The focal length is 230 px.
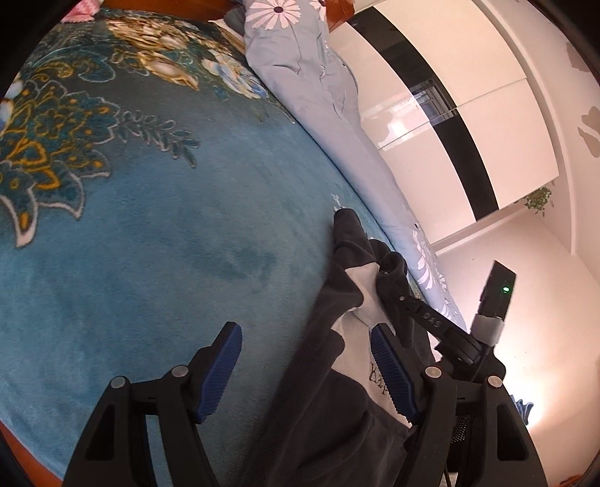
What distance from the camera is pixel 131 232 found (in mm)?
115

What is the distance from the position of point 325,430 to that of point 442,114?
6.540 ft

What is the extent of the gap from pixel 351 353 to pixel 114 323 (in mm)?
202

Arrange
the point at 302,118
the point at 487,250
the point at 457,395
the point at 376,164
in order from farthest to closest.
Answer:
1. the point at 487,250
2. the point at 376,164
3. the point at 302,118
4. the point at 457,395

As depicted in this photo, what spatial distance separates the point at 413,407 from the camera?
6.0 centimetres

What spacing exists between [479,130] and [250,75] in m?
1.831

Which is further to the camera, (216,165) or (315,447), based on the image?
(216,165)

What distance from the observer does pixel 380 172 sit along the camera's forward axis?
0.823 meters

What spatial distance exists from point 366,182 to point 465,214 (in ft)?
5.599

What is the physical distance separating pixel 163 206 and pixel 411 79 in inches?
74.83

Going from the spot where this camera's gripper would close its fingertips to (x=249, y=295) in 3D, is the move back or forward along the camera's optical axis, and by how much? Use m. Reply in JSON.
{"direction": "forward", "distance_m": 0.044}

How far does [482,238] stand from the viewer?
2.834 m

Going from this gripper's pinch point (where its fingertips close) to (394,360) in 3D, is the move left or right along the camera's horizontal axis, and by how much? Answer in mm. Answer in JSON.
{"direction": "right", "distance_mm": 38}

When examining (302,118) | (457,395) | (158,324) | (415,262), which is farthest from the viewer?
(415,262)

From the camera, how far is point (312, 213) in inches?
13.15

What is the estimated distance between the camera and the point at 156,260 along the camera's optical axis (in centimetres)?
12.3

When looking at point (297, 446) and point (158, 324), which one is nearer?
point (158, 324)

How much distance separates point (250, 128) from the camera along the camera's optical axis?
12.45 inches

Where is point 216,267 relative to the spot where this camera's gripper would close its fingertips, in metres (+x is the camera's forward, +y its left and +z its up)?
(0.031, 0.062, 0.030)

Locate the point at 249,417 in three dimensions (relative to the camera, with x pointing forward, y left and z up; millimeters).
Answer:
(122, 34, -101)

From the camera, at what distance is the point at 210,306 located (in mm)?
143

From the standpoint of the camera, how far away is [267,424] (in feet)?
0.421

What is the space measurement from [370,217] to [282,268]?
0.468 metres

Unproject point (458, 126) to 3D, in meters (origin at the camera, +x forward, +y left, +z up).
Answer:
(1.262, -1.235, 1.067)

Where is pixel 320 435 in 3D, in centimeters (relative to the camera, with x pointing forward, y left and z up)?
(14.3, -1.5, -13.6)

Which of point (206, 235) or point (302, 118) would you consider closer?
point (206, 235)

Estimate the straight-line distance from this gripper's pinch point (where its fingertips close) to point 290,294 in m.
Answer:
0.083
